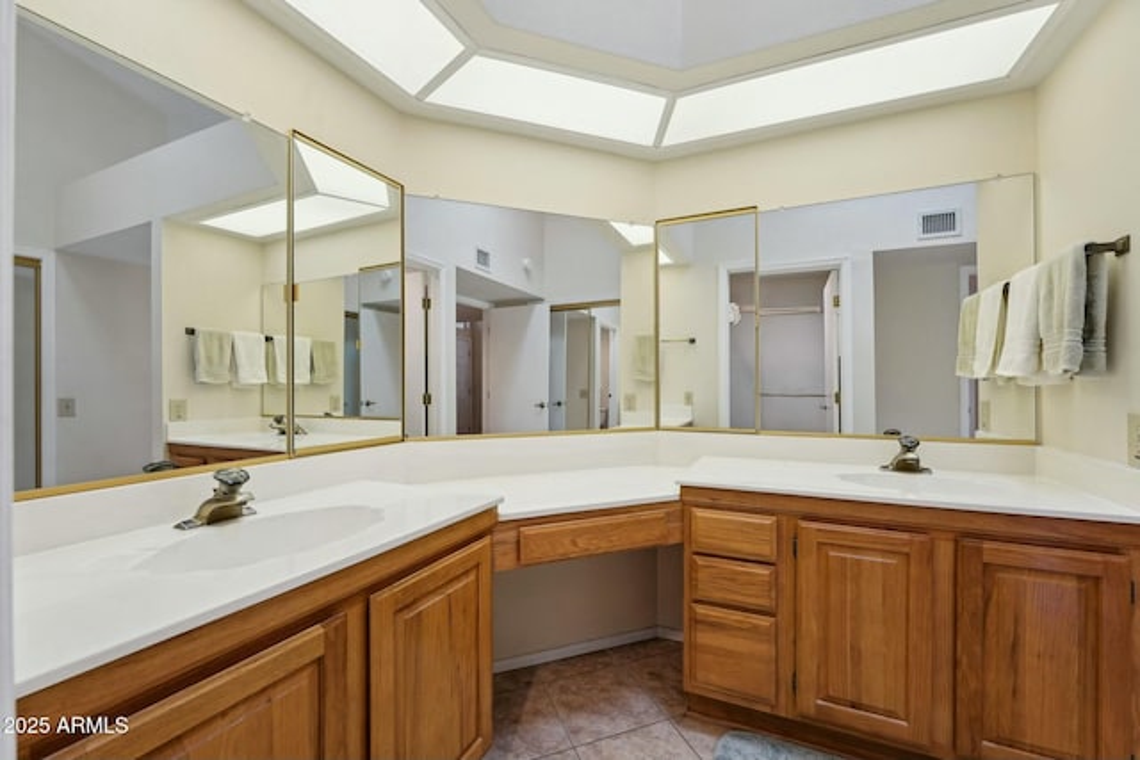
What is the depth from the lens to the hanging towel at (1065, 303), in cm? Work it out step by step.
Edge pixels: (1063, 252), (1062, 376)
True span parallel to the image plane ≈ 36.8 cm
Apparent span = √((1063 - 1062)² + (376 - 252)²) = 124 px
Focal length ≈ 500 px
Distance = focal length × true span / apparent span = 500 × 36.8 / 124 = 148.4 cm
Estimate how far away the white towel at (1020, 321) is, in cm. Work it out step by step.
Edge pixels: (1033, 265), (1016, 377)
True span parallel to the image plane ≈ 37.0 cm
Apparent span = √((1033 - 1016)² + (377 - 265)²) = 113 px
Distance = focal length × true span / apparent span = 500 × 37.0 / 113 = 163.7 cm
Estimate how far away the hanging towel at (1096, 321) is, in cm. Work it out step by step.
Edge pixels: (1100, 253), (1092, 375)
True span parallel to the image plane ≈ 35.8 cm
Apparent span = √((1100 - 1092)² + (375 - 253)²) = 122 px
Distance = focal length × true span / apparent span = 500 × 35.8 / 122 = 146.7 cm
